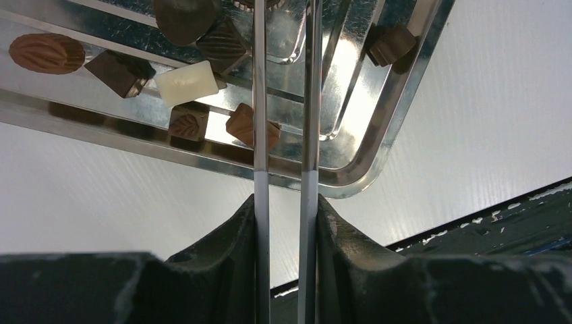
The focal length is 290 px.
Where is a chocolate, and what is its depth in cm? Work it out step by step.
Pixel: (46, 53)
Edges: (45, 72), (48, 33)
Apparent span = sqrt((48 - 45)^2 + (72 - 33)^2) = 39 px
Actual span: about 2.3 cm
Depth = focal length * actual span / apparent span = 290 * 2.3 / 39 = 17.1 cm
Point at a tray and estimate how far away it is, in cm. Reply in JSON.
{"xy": [368, 92], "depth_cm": 21.1}
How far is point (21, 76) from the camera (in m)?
0.19
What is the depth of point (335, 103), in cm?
21.2
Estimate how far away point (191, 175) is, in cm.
22.3
